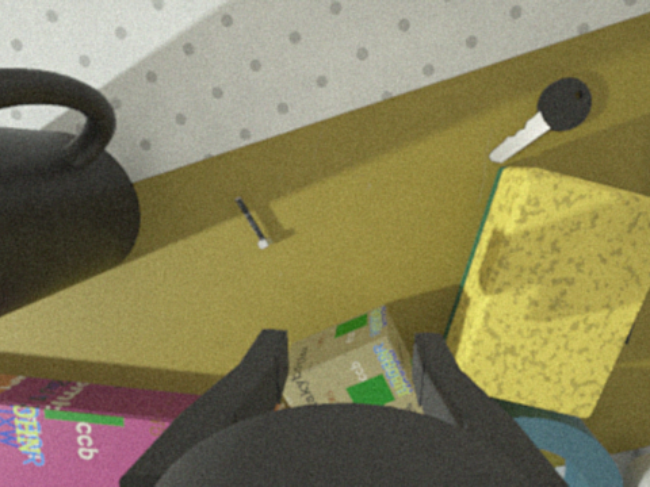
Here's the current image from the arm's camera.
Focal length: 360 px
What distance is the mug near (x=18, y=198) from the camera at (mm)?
Somewhere near 128 millimeters.
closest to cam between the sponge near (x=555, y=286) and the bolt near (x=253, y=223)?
The sponge is closer to the camera.
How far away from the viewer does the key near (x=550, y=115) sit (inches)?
That's 6.0 inches.
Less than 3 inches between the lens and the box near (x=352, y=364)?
no
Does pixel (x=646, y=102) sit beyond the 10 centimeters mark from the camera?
yes
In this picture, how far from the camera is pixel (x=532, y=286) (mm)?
Its depth is about 139 millimeters.
